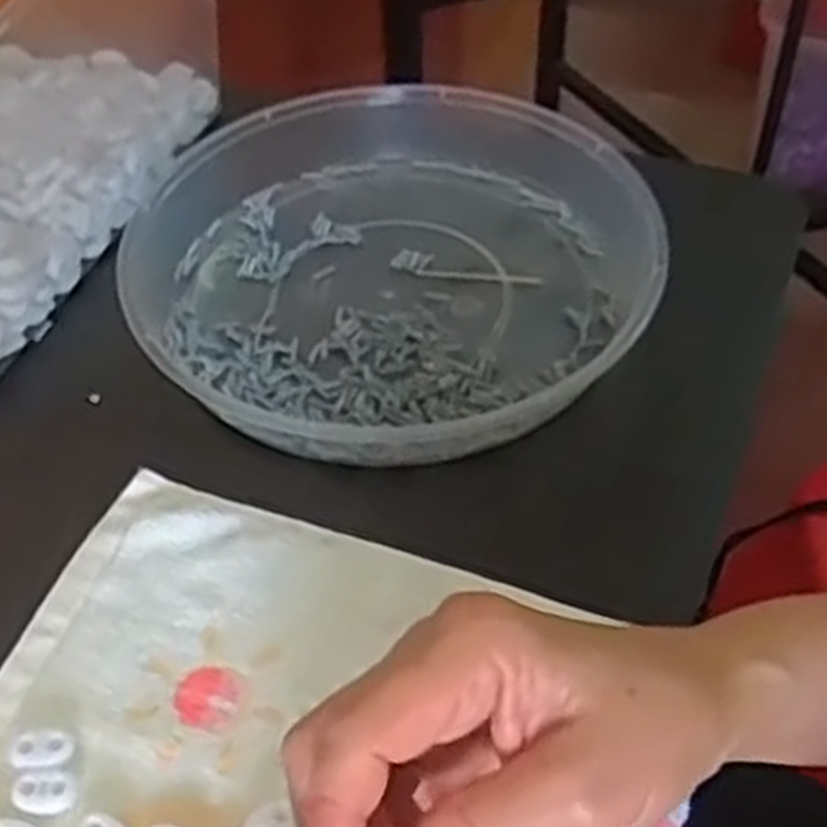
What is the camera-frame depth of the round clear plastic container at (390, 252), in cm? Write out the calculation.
Edges: (116, 277), (668, 277)
Actual size parallel to the image plane ≈ 24.8 cm
Size in the image = 668 - 116 = 552 px
Focal length ≈ 1140 px
Depth = focal length * actual size / size in the image = 1140 * 24.8 / 552 = 51.2 cm
